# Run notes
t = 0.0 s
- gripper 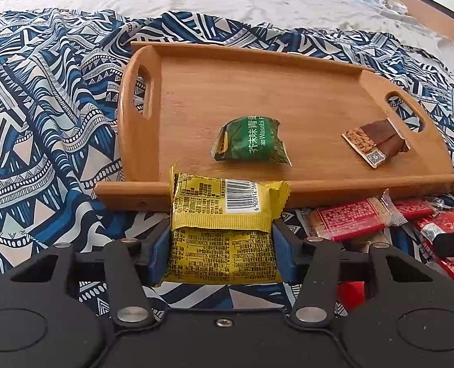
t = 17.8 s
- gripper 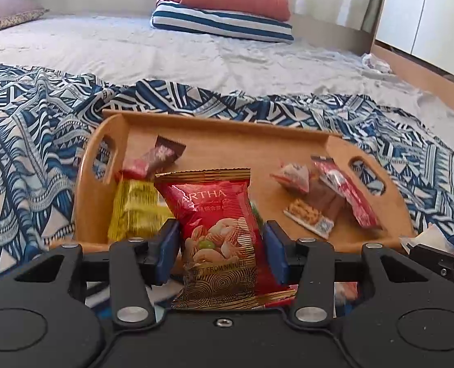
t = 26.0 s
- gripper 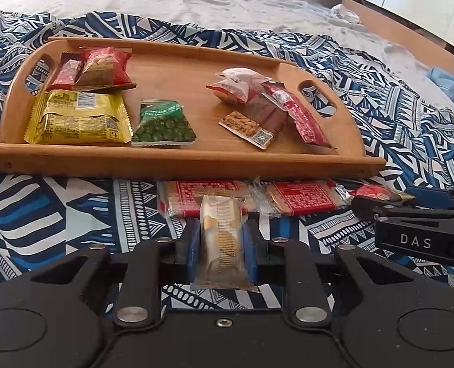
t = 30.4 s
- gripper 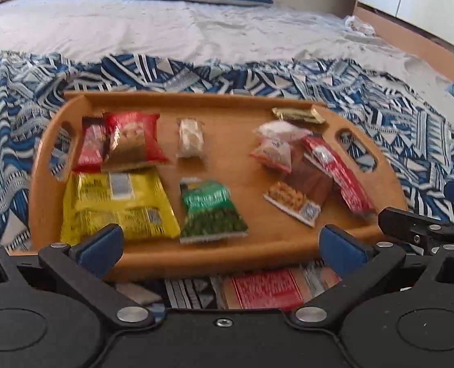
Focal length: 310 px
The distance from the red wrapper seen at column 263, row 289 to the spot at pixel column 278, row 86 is 37.3 centimetres.
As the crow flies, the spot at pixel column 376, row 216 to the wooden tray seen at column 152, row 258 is 22.4 centimetres.
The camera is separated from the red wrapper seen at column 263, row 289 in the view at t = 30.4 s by 21.1 centimetres.
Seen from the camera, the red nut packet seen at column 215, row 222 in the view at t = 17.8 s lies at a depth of 14.6 centimetres.
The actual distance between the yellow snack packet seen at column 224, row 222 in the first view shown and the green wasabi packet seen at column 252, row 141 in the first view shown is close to 11.4 centimetres.
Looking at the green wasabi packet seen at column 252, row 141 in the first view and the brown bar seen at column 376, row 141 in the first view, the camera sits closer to the green wasabi packet.
